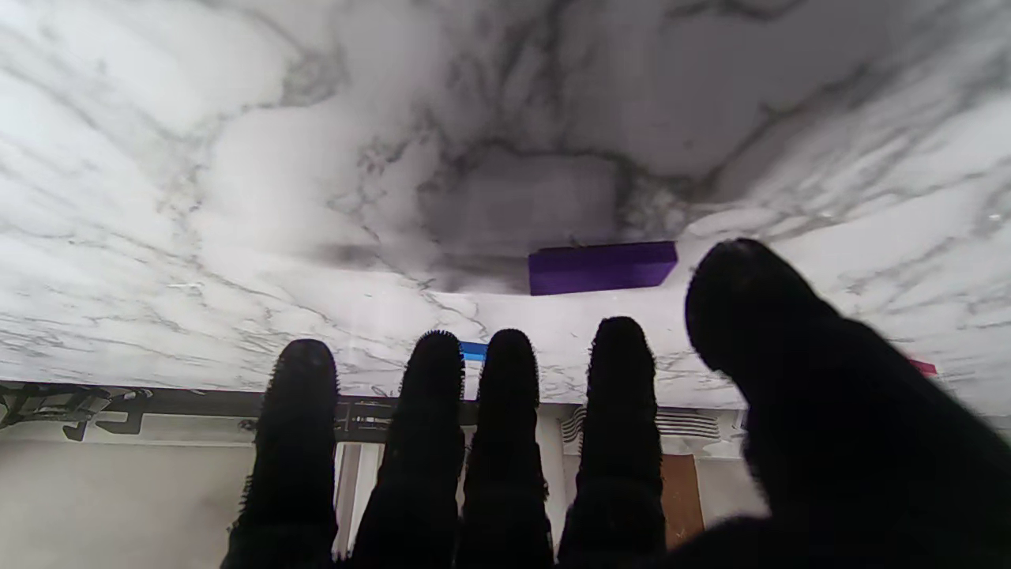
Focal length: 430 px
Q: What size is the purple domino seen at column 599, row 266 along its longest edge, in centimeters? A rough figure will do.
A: roughly 4 centimeters
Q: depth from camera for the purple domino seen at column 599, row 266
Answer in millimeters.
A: roughly 130 millimeters
